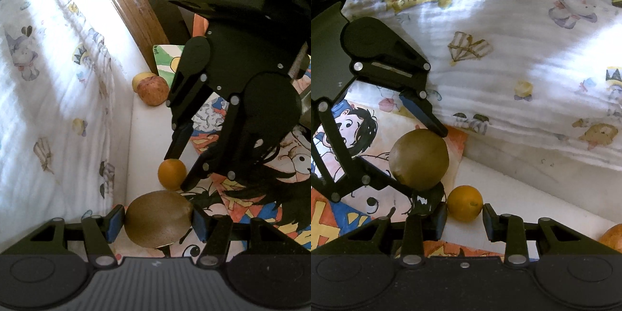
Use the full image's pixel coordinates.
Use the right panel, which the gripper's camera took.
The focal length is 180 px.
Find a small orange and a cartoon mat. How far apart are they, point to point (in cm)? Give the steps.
Small orange: pixel (465, 203), depth ≈ 13.3 cm
Cartoon mat: pixel (326, 230), depth ≈ 11.5 cm
Offset in the image plane ≈ 12.4 cm
Depth offset = 13.3 - 11.5 = 1.8 cm
Straight-line distance = sqrt(offset in the image plane^2 + depth offset^2) = sqrt(12.4^2 + 1.8^2) = 12.5 cm
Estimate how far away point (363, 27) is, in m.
0.082
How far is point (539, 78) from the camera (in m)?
0.111
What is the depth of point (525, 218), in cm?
18.3
